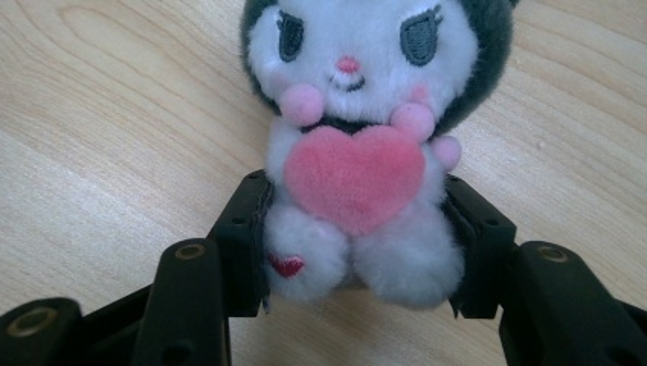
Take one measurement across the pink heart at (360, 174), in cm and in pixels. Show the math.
Actual size ~ 2.6 cm
Edge pixels: (299, 142), (410, 201)
Apparent size = sqrt((410 - 299)**2 + (201 - 142)**2) = 126 px
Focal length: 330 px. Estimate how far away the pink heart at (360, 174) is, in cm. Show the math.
Distance from the camera = focal length * actual size / apparent size = 330 * 2.6 / 126 = 6.8 cm
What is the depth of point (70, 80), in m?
0.115
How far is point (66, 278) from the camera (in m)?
0.112
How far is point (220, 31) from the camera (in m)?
0.121
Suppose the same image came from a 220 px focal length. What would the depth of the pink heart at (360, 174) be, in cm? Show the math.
Distance from the camera = focal length * actual size / apparent size = 220 * 2.6 / 126 = 4.5 cm
